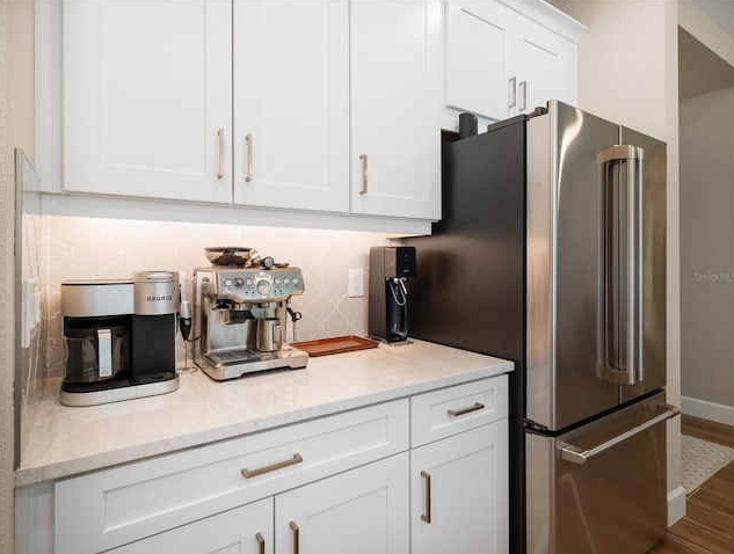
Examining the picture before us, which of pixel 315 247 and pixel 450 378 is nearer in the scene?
pixel 450 378

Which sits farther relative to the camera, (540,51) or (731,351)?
(731,351)

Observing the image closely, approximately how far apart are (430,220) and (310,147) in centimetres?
61

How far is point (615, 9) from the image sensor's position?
2203mm

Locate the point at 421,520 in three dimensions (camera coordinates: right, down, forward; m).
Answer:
(0.17, 0.75, 1.31)

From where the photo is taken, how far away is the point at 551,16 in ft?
6.92

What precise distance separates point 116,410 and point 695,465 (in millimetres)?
3231

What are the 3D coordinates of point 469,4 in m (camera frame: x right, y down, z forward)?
(0.43, -1.16, 1.81)

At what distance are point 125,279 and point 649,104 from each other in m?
2.39

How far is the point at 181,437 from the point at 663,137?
234cm

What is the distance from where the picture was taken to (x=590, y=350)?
5.02ft

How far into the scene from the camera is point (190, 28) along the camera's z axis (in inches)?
48.0

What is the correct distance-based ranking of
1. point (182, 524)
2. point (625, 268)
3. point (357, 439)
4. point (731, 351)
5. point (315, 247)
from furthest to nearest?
point (731, 351) > point (315, 247) > point (625, 268) > point (357, 439) > point (182, 524)

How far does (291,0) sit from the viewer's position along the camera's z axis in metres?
1.38

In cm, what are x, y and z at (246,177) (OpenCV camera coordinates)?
(-37, -30, 131)

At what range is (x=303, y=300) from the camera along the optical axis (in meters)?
1.81

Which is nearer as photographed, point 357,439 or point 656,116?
point 357,439

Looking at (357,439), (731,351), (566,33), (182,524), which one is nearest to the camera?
(182,524)

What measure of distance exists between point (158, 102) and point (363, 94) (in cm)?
70

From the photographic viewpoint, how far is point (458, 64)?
1.79m

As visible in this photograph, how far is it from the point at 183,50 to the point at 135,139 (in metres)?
0.30

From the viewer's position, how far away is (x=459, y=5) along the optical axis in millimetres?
1777

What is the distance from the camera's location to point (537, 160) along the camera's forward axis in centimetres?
145
